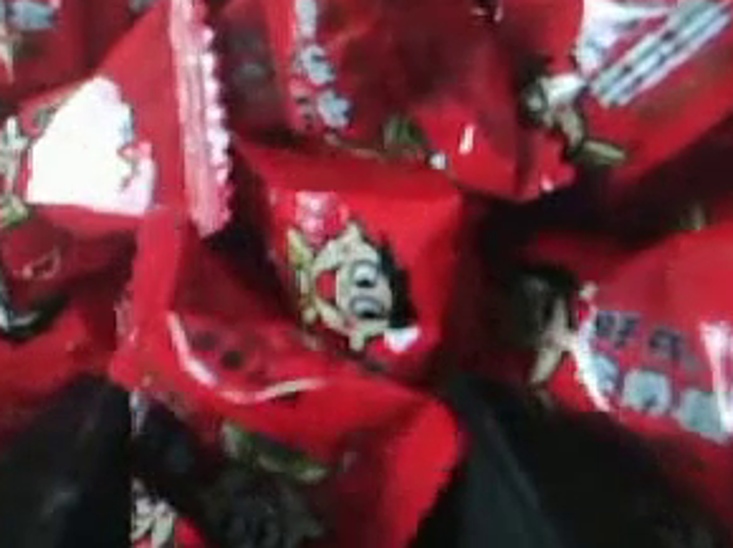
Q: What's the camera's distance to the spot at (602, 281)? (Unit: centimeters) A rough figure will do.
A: 12cm
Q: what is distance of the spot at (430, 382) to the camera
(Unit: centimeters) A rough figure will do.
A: 12cm
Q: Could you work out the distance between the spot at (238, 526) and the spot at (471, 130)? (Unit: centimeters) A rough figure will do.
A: 4cm
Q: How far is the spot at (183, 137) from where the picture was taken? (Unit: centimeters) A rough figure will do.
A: 13cm
